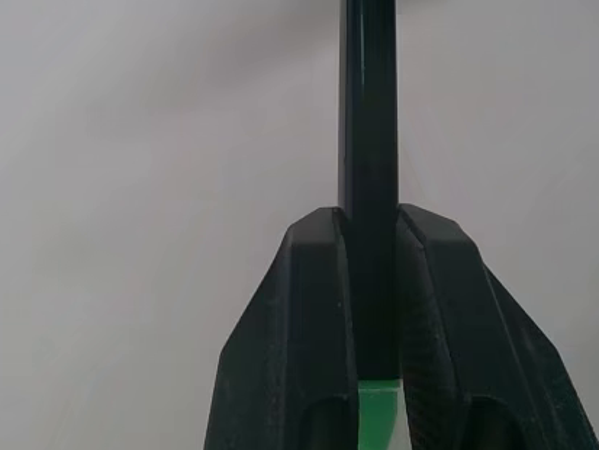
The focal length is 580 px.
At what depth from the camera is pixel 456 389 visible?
0.061 m

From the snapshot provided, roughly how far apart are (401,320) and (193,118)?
123 millimetres

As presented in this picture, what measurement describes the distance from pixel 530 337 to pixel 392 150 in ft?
0.124

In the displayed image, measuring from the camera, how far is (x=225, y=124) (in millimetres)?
179

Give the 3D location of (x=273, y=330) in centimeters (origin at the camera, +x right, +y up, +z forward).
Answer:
(-0.3, -1.2, 7.0)

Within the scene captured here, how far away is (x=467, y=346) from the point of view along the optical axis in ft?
0.212

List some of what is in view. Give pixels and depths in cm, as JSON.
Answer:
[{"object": "marker", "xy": [367, 106], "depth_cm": 9.4}]

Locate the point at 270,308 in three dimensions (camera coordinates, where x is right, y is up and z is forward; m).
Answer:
(-0.004, -0.010, 0.072)

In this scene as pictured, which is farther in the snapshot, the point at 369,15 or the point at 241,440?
the point at 369,15

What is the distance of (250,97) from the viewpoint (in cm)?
17.9

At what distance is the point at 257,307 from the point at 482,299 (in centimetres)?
2.8

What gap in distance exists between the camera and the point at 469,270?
0.239 feet

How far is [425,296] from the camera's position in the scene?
7.2 cm

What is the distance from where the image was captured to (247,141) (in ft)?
0.569

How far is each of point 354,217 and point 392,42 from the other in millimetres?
31

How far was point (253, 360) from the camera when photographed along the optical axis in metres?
0.067

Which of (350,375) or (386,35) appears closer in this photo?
(350,375)

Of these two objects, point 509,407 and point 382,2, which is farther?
point 382,2
